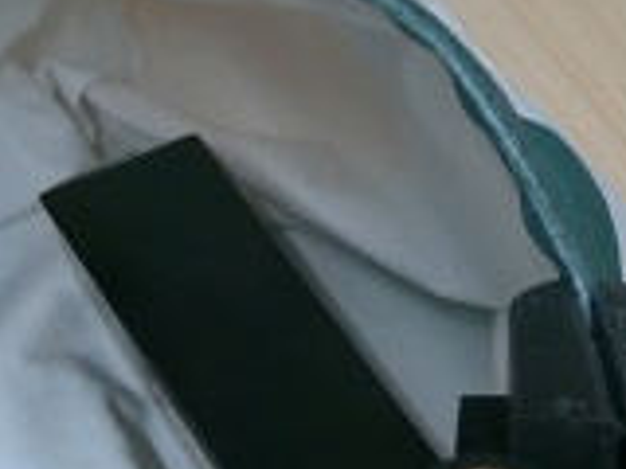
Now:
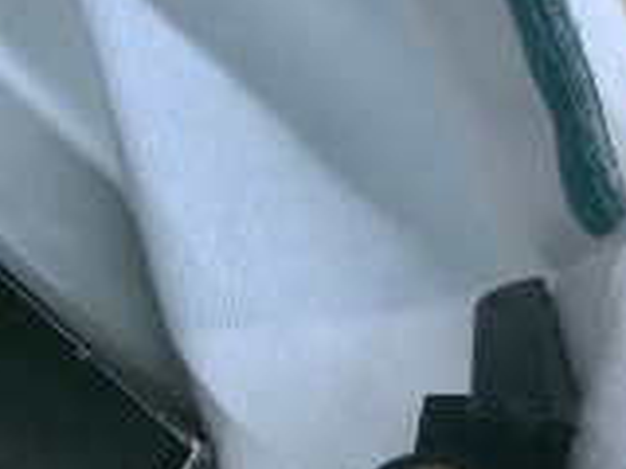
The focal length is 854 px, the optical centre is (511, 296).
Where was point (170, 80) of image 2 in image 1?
hidden
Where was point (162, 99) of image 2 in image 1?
hidden
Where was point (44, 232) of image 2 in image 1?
out of view
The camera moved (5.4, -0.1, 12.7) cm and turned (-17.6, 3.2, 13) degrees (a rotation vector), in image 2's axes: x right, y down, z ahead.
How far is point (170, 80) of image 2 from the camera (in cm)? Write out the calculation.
Match in image 1: hidden, so can't triangulate
Depth: about 12.6 cm
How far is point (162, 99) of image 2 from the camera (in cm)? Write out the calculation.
Match in image 1: hidden, so can't triangulate
Depth: about 12.5 cm
